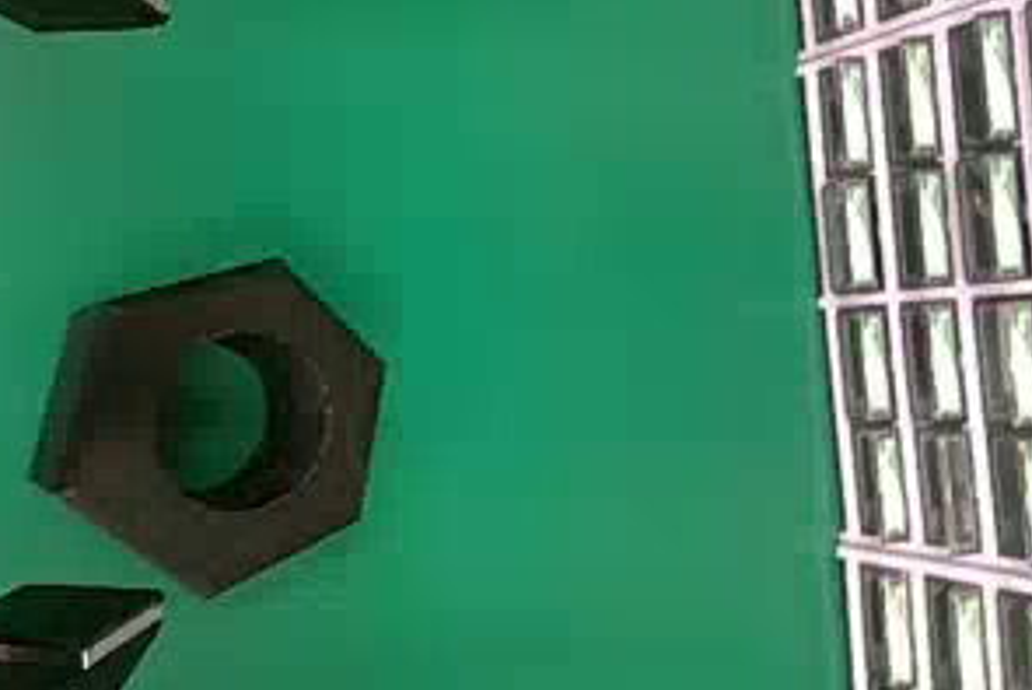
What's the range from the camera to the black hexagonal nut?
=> approx. 0.208 m
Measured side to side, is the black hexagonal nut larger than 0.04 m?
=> yes
